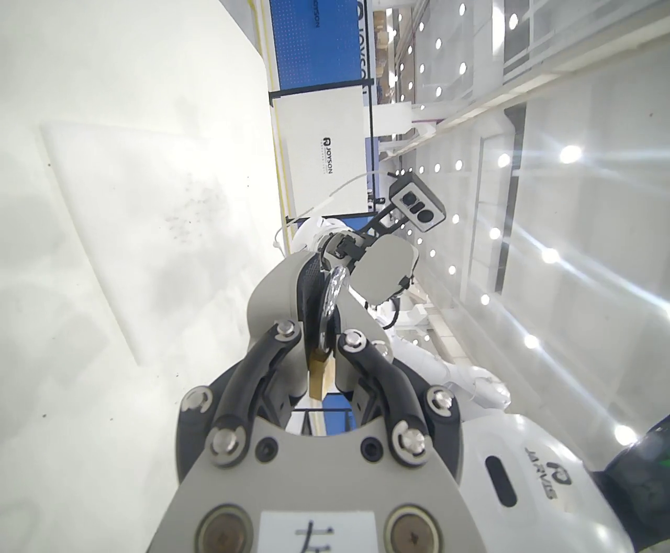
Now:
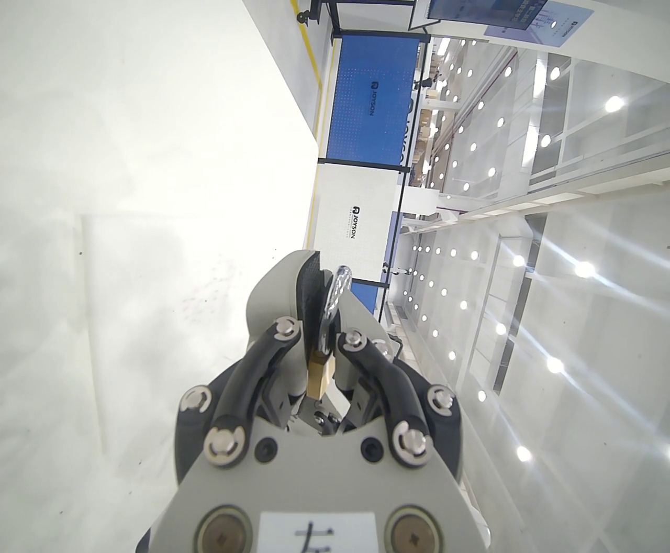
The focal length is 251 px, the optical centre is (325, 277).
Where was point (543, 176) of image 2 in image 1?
[516, 61]
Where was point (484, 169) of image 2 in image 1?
[455, 67]
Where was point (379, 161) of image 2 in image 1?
[339, 79]
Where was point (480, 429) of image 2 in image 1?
[488, 329]
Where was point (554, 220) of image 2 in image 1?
[533, 109]
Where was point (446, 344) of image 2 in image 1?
[445, 260]
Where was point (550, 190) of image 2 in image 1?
[526, 76]
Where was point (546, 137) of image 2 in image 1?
[513, 17]
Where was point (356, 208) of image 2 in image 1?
[326, 139]
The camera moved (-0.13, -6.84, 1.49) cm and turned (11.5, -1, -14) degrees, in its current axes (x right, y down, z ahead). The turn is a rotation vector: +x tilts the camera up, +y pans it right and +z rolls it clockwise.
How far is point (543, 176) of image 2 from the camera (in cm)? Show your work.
Same point in image 1: (516, 61)
Lens distortion: too large to triangulate
Depth ≈ 382.2 cm
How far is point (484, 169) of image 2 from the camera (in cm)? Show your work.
Same point in image 1: (455, 67)
Lens distortion: too large to triangulate
Depth ≈ 500.5 cm
